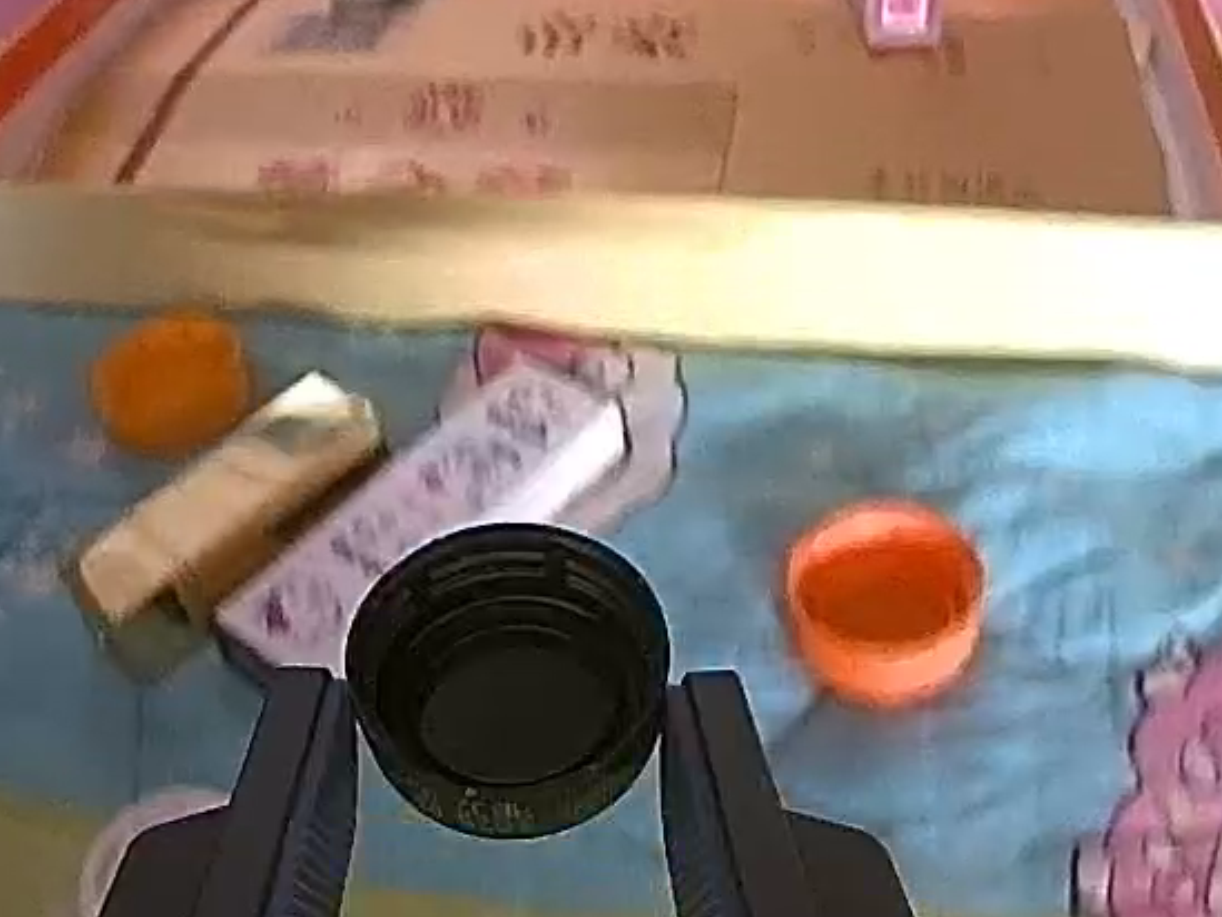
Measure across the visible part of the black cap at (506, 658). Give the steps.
Physical span ~ 3.0 cm
Edge pixels: (458, 532), (572, 827)
Apparent span = sqrt((572 - 458)**2 + (827 - 532)**2) = 316 px
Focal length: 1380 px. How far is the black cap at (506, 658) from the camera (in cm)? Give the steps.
Distance = focal length * physical span / apparent span = 1380 * 3.0 / 316 = 13.1 cm
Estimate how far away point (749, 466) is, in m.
0.24
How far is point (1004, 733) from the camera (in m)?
0.19
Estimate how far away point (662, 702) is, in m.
0.12
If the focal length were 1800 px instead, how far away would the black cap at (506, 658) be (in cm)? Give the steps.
Distance = focal length * physical span / apparent span = 1800 * 3.0 / 316 = 17.1 cm
